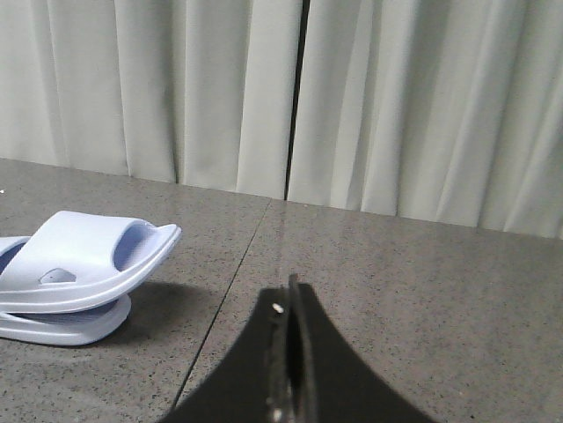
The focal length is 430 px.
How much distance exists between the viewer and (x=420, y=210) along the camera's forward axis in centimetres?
74.5

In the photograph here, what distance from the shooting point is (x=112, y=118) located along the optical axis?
75.6 cm

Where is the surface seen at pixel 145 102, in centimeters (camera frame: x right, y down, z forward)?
(-22.3, -16.5, 72.9)

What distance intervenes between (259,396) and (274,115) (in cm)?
66.7

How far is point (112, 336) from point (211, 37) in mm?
479

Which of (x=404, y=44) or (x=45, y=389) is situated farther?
(x=404, y=44)

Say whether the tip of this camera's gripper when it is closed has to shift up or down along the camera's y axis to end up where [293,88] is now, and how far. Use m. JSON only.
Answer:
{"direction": "up", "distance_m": 0.213}

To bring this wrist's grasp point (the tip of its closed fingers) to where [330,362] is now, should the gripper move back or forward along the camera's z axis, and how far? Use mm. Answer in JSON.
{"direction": "back", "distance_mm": 40}

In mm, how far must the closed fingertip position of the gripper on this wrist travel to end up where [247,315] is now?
347

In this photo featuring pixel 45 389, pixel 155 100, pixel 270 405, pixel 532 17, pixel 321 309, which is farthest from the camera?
pixel 155 100

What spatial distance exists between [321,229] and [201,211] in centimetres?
19.0

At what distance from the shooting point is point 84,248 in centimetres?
37.6

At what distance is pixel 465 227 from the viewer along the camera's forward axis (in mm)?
725

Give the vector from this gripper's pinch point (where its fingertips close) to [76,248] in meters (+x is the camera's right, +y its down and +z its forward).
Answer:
(-0.177, 0.008, 0.259)

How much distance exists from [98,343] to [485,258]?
1.700ft

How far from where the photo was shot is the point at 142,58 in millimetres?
701

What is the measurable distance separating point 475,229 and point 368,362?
0.416 meters

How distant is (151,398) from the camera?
1.128ft

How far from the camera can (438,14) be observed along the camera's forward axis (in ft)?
2.079

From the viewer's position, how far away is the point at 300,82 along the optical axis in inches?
27.35

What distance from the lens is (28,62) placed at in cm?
74.3

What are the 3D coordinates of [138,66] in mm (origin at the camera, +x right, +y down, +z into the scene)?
(-227, -218, 705)

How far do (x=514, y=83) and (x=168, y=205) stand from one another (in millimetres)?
557

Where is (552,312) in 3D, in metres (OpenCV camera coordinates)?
(0.322, 0.130, 0.514)

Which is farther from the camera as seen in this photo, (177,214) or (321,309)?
(177,214)

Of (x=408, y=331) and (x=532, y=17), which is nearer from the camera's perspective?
(x=408, y=331)

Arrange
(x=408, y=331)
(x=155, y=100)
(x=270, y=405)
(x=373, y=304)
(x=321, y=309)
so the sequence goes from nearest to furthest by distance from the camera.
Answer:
(x=270, y=405), (x=321, y=309), (x=408, y=331), (x=373, y=304), (x=155, y=100)
